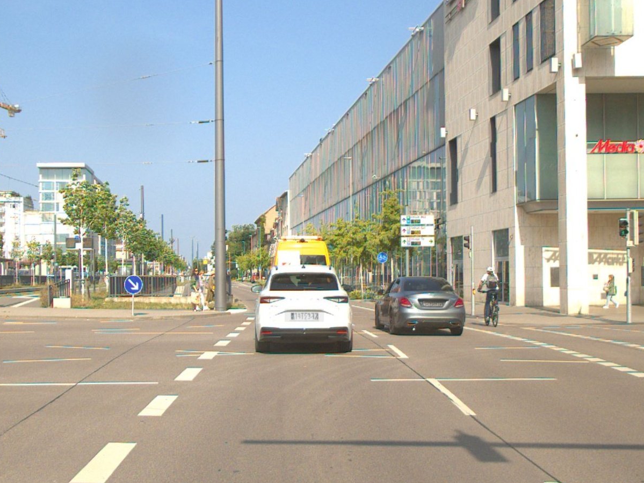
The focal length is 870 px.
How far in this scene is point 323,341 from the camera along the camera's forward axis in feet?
50.3

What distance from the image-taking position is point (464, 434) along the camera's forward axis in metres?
8.17

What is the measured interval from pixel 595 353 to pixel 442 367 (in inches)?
156

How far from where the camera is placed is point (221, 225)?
115 feet

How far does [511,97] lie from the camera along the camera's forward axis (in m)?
41.9

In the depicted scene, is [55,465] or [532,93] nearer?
[55,465]

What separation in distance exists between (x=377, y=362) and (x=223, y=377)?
3002 mm

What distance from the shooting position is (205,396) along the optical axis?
1032 cm

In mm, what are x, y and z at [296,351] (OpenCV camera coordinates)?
(-480, 1958, 16177)

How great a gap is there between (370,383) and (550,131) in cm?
3004

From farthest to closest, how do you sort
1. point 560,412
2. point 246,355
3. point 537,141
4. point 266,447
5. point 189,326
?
point 537,141 → point 189,326 → point 246,355 → point 560,412 → point 266,447

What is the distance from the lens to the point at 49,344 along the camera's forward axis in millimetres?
17963

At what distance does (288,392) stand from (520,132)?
106ft

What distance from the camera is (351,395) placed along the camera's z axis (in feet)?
35.0

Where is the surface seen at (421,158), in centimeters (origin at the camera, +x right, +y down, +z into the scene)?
(675, -540, 5973)

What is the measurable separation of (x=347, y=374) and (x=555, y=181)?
28.7 metres

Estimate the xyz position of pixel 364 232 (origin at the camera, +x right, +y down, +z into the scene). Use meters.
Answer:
(3.04, -0.58, 61.81)

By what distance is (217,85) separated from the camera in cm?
3534

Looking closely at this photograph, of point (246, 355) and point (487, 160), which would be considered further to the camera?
point (487, 160)

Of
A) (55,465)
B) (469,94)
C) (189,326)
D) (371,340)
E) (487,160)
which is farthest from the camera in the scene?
(469,94)

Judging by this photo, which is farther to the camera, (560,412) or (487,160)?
(487,160)

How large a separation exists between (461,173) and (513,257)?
30.4 feet

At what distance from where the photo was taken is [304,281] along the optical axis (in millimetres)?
15372
